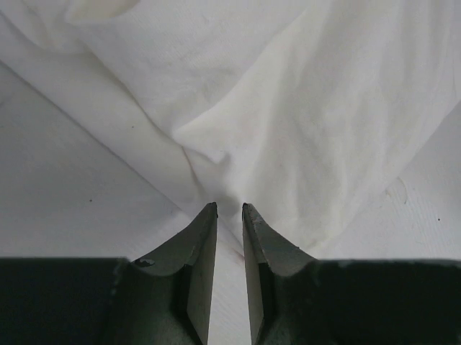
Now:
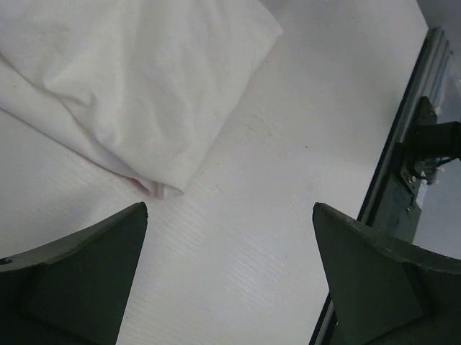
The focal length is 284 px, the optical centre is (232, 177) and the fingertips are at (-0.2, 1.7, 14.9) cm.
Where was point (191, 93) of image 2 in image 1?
[353, 165]
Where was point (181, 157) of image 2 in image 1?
[312, 251]
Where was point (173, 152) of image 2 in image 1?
[305, 245]
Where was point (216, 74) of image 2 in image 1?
[391, 139]
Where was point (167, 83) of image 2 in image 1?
[327, 148]
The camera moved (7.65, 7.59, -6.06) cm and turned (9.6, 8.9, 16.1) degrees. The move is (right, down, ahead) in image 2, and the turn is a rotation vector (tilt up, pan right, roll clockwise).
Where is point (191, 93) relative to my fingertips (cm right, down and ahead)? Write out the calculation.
Match in image 1: (353, 165)
Lens distortion: small
Without the rotation = (353, 165) rotated by (-9.6, -8.9, -16.1) degrees = (303, 186)
Disparity in x = 303 - 191 = 112 px
Pixels from centre = 303 - 232 = 71 px
Depth = (focal length * move right - pixels from centre * move ahead) / disparity = (284 * 7.65 - 71 * (-6.06)) / 112 = (2172.6 - (-430.26)) / 112 = 2602.86 / 112 = 23.2 cm
Right of the camera = (x - centre x) * depth / focal length = (191 - 232) * 23.2 / 284 = -3.3 cm
Down from the camera = (y - centre y) * depth / focal length = (93 - 177) * 23.2 / 284 = -6.9 cm
Offset = (right, down, depth) - fingertips = (-3.3, -6.9, 23.2) - (-0.2, 1.7, 14.9) = (-3.1, -8.6, 8.3) cm
Is that point where the fingertips would close? no
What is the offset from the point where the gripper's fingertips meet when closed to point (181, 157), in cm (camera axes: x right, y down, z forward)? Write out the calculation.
Match in image 1: (312, 251)
Lens distortion: small
Without the rotation = (312, 251) rotated by (-9.6, -8.9, -16.1) degrees = (294, 280)
Disparity in y = 280 - 157 = 123 px
Pixels from centre = 280 - 177 = 103 px
Depth = (focal length * move down - pixels from centre * move ahead) / disparity = (284 * 7.59 - 103 * (-6.06)) / 123 = (2155.56 - (-624.18)) / 123 = 2779.74 / 123 = 22.6 cm
Right of the camera = (x - centre x) * depth / focal length = (181 - 232) * 22.6 / 284 = -4.1 cm
Down from the camera = (y - centre y) * depth / focal length = (157 - 177) * 22.6 / 284 = -1.6 cm
Offset = (right, down, depth) - fingertips = (-4.1, -1.6, 22.6) - (-0.2, 1.7, 14.9) = (-3.9, -3.3, 7.7) cm
Is that point where the fingertips would close? no
